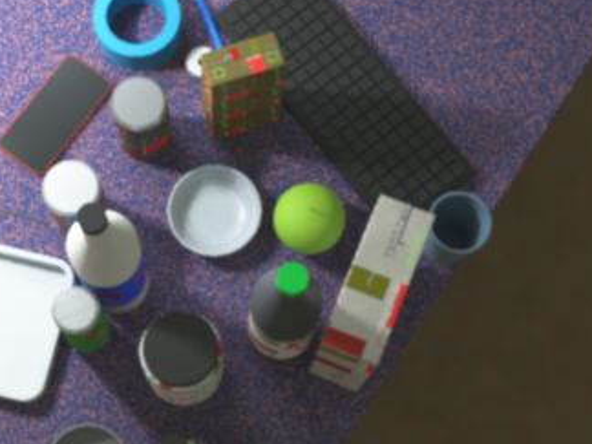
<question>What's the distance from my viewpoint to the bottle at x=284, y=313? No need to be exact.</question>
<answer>1.3 m or so.</answer>
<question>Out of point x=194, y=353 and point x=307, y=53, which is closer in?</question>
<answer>It's point x=194, y=353.</answer>
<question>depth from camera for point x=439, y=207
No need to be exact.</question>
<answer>About 1.5 m.</answer>
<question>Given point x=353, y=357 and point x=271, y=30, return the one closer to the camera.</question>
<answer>Point x=353, y=357 is closer.</answer>
